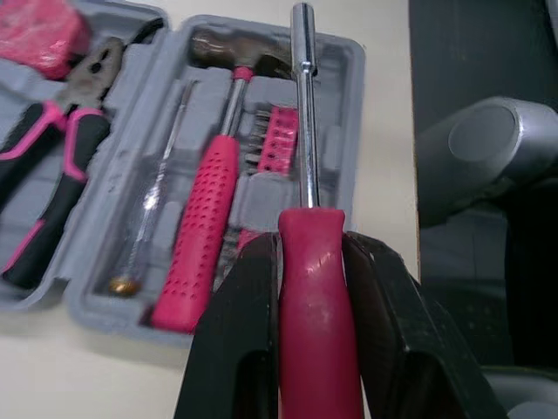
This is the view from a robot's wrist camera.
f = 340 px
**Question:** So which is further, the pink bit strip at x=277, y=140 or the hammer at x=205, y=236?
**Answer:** The pink bit strip.

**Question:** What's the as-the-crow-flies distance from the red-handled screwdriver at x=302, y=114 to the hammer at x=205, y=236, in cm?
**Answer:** 7.6 cm.

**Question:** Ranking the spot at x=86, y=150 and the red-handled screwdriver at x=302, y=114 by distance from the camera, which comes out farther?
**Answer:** The spot at x=86, y=150.

